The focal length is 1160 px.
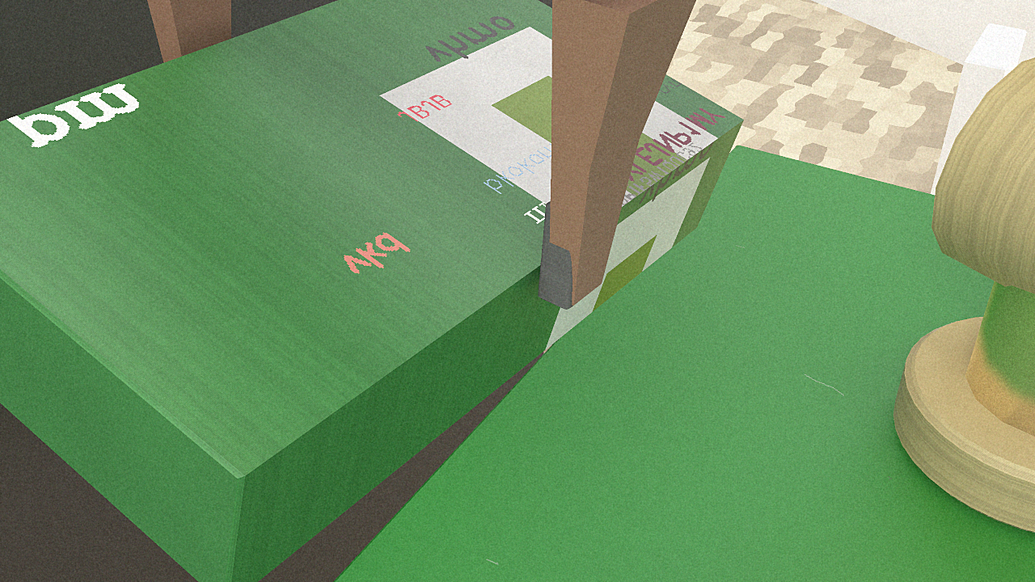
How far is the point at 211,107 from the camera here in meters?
0.246

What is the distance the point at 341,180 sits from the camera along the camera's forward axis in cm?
23.8

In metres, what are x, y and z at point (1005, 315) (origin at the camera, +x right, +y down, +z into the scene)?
(0.223, 0.011, 0.528)

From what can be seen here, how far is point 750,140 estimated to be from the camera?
298.7cm

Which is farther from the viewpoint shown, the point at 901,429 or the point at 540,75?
the point at 901,429

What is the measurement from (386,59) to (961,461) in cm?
37.5

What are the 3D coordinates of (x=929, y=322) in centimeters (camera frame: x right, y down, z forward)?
(23.9, 1.9, 67.2)

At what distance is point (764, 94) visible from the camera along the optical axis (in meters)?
3.229

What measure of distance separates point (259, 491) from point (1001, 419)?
449mm

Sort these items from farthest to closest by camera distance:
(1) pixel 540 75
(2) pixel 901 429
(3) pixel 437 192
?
(2) pixel 901 429 → (1) pixel 540 75 → (3) pixel 437 192

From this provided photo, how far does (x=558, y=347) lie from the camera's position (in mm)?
641

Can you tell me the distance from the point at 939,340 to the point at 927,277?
126mm

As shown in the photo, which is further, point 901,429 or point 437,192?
point 901,429

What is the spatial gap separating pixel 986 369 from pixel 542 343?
0.357m

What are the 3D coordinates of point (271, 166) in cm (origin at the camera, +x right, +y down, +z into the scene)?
(-5.0, -2.5, 23.6)

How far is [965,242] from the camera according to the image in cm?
52.1

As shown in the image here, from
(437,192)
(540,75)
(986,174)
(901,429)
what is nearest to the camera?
(437,192)

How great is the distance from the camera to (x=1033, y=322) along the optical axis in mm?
513

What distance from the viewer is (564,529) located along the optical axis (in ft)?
1.725

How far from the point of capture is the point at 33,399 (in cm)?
21.0

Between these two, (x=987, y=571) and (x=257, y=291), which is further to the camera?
(x=987, y=571)

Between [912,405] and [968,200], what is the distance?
0.361 feet

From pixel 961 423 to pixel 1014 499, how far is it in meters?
0.041
